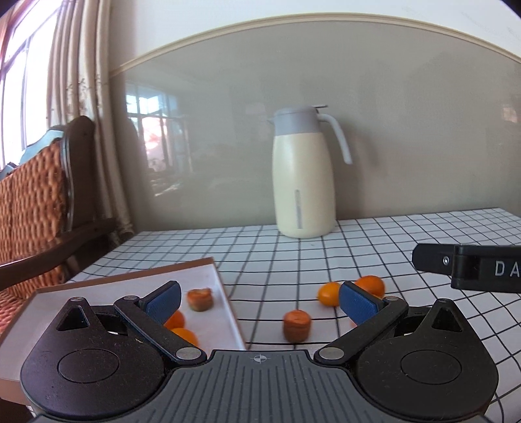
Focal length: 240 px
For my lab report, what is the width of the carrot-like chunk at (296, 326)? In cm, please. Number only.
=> 2.9
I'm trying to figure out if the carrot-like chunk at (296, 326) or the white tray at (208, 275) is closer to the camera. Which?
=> carrot-like chunk
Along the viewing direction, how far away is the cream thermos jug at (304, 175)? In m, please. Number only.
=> 0.462
